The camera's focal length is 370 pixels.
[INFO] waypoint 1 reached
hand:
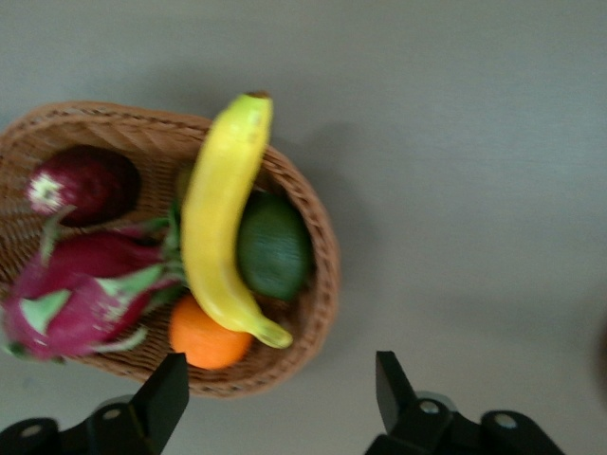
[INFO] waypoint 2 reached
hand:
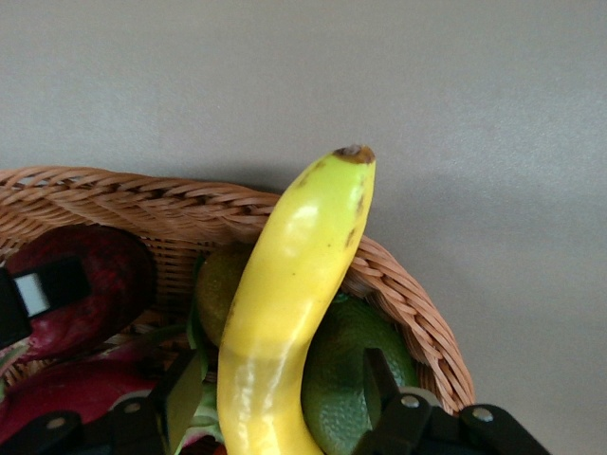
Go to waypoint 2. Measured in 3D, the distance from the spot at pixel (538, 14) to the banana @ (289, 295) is 205 mm.
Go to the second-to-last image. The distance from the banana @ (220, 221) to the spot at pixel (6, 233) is 252 mm.
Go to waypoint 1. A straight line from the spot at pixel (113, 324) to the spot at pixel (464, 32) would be 375 mm long.
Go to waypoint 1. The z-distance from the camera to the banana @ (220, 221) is 274 mm.
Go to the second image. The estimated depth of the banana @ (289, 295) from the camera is 144 mm.
